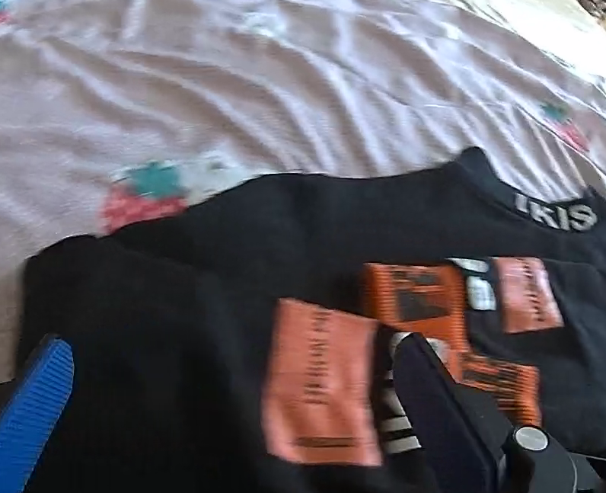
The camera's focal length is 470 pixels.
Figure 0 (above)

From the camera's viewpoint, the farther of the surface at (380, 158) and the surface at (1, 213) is the surface at (380, 158).
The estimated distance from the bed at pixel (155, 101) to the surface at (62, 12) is 17.9 centimeters.
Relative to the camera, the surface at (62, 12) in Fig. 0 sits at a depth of 34.5 centimeters.
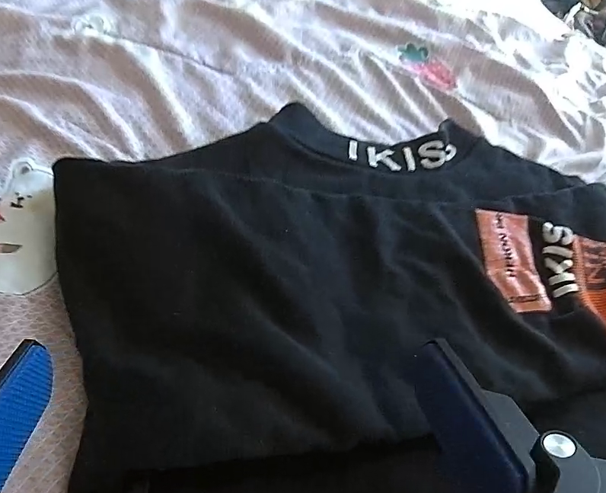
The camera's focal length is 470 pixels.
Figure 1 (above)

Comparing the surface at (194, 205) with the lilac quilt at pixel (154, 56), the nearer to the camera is the surface at (194, 205).
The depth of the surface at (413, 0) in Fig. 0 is 50.7 centimeters.
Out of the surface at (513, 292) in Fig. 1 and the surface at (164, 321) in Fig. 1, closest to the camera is the surface at (164, 321) in Fig. 1.
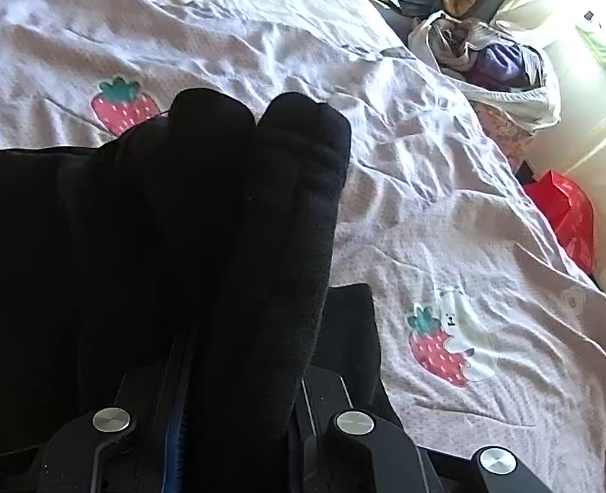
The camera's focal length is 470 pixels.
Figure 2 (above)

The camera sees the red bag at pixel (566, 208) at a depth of 133.0 centimeters.
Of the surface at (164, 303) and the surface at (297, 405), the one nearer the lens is the surface at (297, 405).
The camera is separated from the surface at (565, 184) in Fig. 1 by 33.8 centimeters.
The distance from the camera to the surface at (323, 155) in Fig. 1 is 28.5 centimeters.
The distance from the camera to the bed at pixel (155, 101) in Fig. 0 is 28.0 centimeters.
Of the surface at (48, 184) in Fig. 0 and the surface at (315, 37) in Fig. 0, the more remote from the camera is the surface at (315, 37) in Fig. 0.
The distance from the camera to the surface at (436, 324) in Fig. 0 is 21.7 centimeters.
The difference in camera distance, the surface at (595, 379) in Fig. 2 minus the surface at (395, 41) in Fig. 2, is -34.6 centimeters.
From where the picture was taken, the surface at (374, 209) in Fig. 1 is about 25.9 centimeters away.
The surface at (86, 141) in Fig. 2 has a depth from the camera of 29.6 centimeters.
